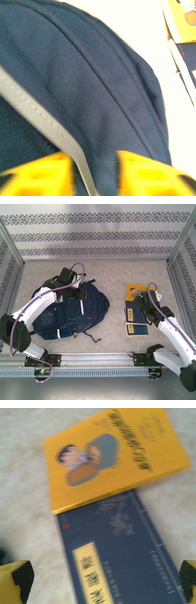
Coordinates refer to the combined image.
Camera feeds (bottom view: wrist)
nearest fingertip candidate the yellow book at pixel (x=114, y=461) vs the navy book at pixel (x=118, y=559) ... the navy book
